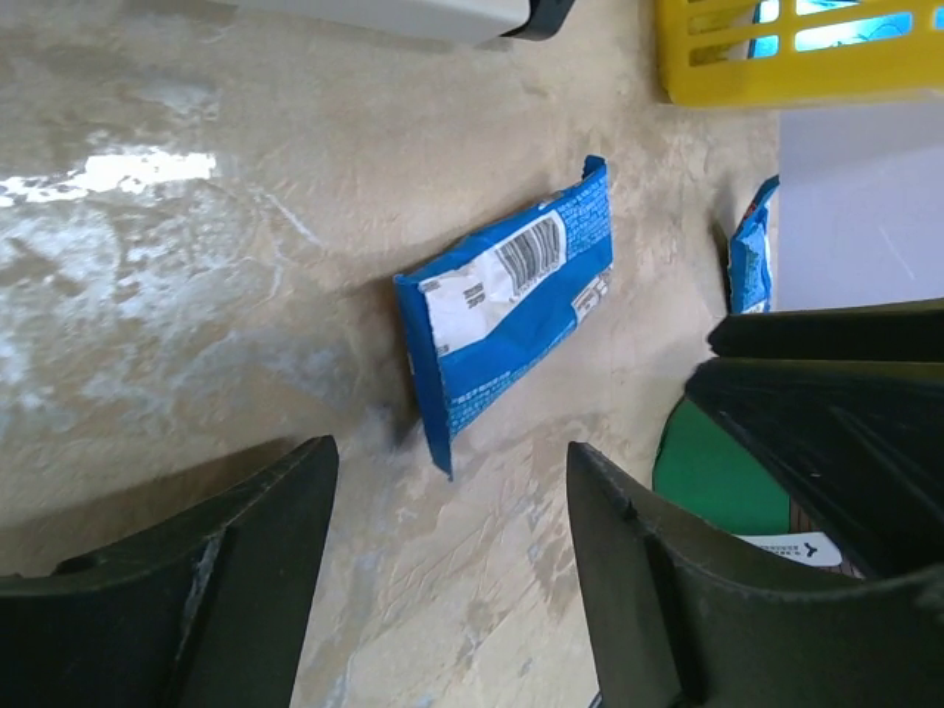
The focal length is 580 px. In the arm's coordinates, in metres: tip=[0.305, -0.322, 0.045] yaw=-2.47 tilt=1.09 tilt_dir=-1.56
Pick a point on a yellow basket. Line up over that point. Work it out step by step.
Yellow basket: at (710, 65)
Where the gripper would land: (363, 436)
Error right in the picture ≈ 0.189 m
Error up in the picture ≈ 0.162 m
Picture right, in the arm's axes = (cos(yaw), sin(yaw)) = (cos(-2.47), sin(-2.47)) = (-0.783, -0.622)
Picture up, in the arm's axes = (-sin(yaw), cos(yaw)) = (0.622, -0.783)
Move = error right · picture right + error up · picture up = 0.189 · (-0.783, -0.622) + 0.162 · (0.622, -0.783) = (-0.047, -0.244) m
Target = tip + move = (0.305, -0.322) + (-0.047, -0.244) = (0.258, -0.566) m
Distance to move = √((-0.047)² + (-0.244)²) = 0.248 m
Lined up before moving (within 0.02 m)? 0.248 ≥ 0.02, so no
